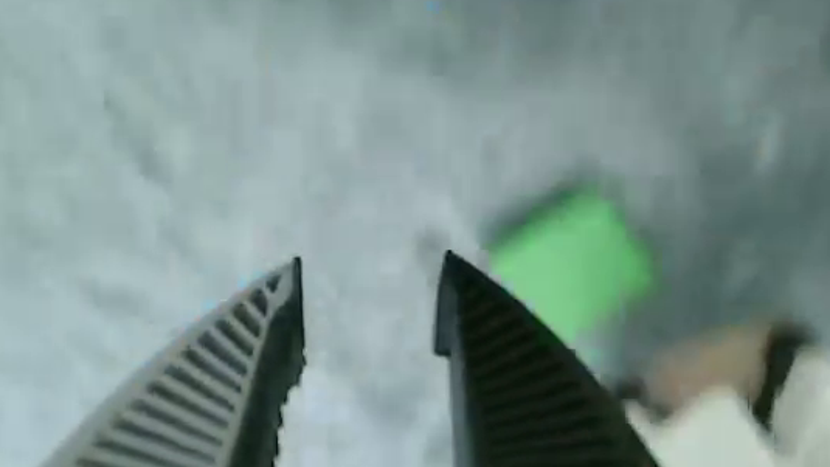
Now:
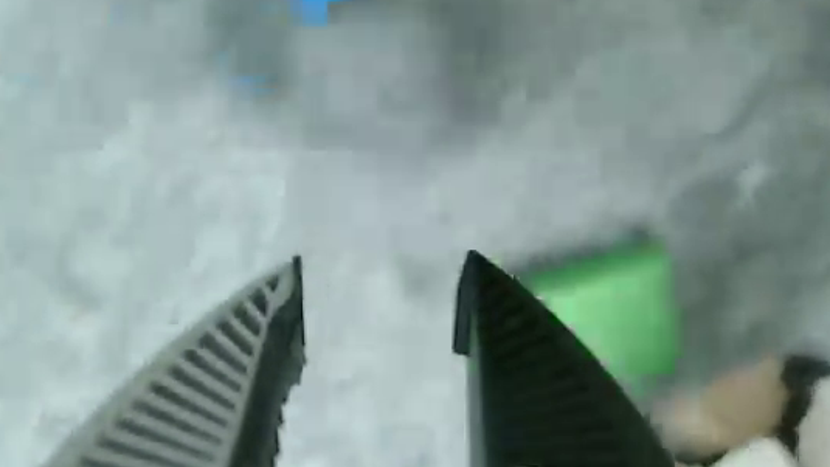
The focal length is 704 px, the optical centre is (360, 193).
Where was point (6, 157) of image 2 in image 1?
[107, 37]
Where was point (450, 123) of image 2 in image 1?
[505, 63]
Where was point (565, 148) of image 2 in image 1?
[601, 101]
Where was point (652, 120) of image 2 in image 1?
[681, 86]
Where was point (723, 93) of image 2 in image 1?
[745, 71]
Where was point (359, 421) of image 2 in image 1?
[372, 343]
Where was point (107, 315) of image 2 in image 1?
[164, 203]
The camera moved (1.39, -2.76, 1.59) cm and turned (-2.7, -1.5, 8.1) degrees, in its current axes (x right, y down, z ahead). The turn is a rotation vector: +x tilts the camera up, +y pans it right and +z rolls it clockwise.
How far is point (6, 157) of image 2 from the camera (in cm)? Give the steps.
Match in image 1: (107, 37)
Lens distortion: small
With the camera's turn undone = (107, 37) rotated by (2.7, 1.5, -8.1) degrees = (103, 40)
Parallax in y = 40 - 157 = -117 px
Pixels from centre = 40 - 193 = -153 px
Depth = (focal length × move down - pixels from centre × move ahead) / parallax = (704 × (-2.76) - (-153) × 1.59) / (-117) = (-1943.04 - (-243.27)) / (-117) = -1699.77 / (-117) = 14.5 cm
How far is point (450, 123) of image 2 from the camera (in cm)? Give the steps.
Match in image 1: (505, 63)
Lens distortion: small
With the camera's turn undone = (505, 63) rotated by (2.7, 1.5, -8.1) degrees = (503, 7)
Parallax in y = 7 - 123 = -116 px
Pixels from centre = 7 - 193 = -186 px
Depth = (focal length × move down - pixels from centre × move ahead) / parallax = (704 × (-2.76) - (-186) × 1.59) / (-116) = (-1943.04 - (-295.74)) / (-116) = -1647.3 / (-116) = 14.2 cm
